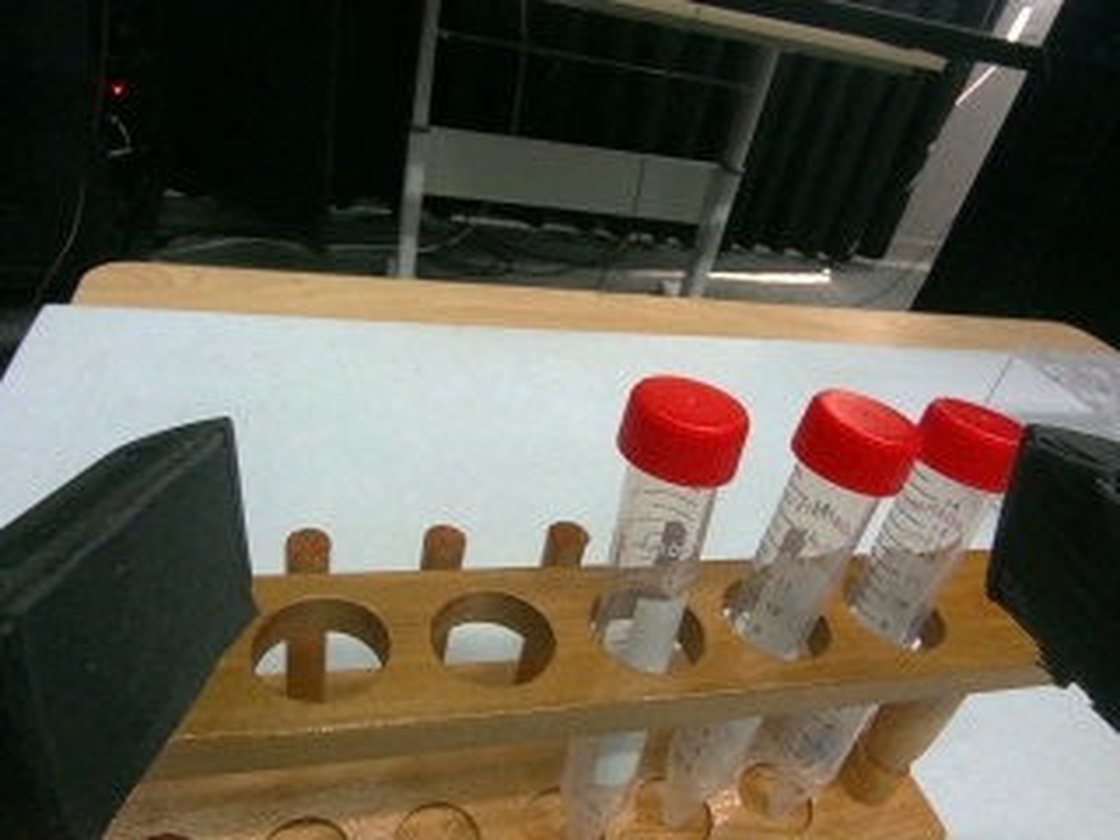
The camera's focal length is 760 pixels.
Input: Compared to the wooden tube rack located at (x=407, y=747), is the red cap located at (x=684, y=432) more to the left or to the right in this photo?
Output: right
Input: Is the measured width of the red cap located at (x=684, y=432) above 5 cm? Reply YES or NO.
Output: NO.
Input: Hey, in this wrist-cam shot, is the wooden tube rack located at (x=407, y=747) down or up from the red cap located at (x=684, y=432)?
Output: down
